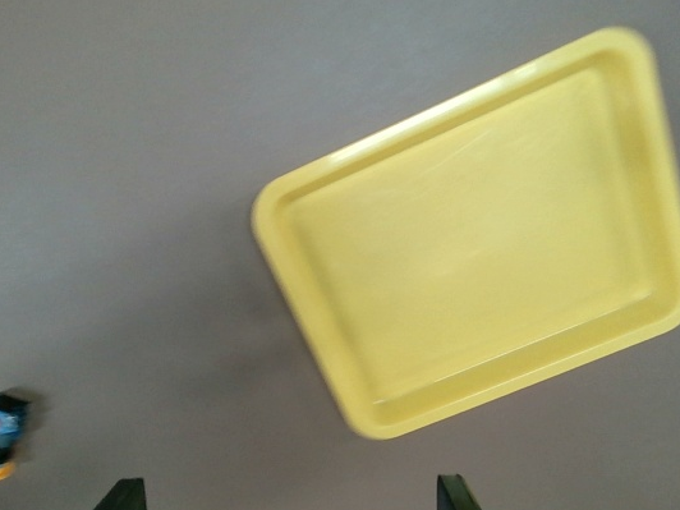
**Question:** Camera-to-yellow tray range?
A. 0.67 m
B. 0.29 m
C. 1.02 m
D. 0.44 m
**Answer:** D

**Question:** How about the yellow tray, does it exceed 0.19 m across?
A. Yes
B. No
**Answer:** A

